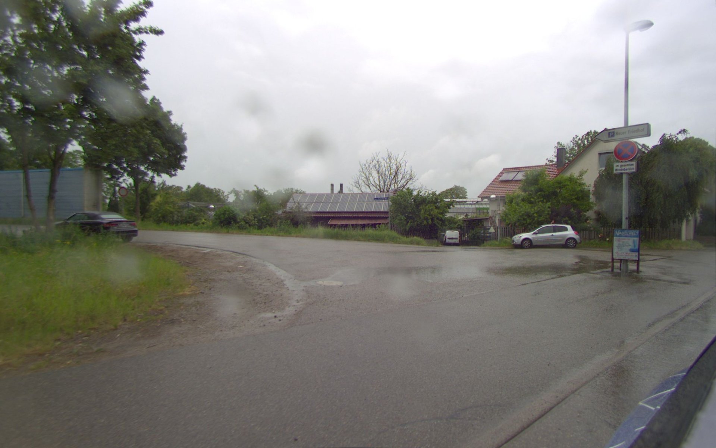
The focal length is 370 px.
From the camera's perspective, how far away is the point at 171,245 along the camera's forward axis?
15744 millimetres

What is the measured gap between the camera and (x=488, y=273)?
10.0m

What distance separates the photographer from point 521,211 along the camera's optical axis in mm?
25906

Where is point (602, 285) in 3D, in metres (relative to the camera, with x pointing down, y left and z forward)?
(1.42, -5.55, 8.26)

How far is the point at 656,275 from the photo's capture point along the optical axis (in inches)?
402

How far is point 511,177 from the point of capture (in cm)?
3662

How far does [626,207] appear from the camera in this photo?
24.9 meters

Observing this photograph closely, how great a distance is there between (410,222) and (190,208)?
23699mm

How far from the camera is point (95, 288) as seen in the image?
5.45 metres

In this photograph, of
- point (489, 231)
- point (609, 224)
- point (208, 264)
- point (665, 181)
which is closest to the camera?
point (208, 264)

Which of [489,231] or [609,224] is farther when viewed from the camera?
[489,231]

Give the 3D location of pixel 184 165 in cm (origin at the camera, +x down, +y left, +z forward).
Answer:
(-441, 1443, 3166)

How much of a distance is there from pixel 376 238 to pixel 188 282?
48.6 feet

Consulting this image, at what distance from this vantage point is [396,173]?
128 ft

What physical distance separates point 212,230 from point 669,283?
2292 cm

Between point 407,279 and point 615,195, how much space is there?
24.1m

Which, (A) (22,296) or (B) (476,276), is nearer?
(A) (22,296)

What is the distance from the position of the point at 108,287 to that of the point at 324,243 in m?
12.2

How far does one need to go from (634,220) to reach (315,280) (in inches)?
968

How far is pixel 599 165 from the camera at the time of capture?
1149 inches

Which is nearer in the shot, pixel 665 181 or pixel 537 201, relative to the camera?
pixel 665 181

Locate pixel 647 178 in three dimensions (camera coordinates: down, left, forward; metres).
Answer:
(-2.55, -18.93, 23.82)

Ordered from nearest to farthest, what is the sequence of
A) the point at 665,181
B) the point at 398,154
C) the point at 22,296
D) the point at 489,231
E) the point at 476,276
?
the point at 22,296, the point at 476,276, the point at 665,181, the point at 489,231, the point at 398,154
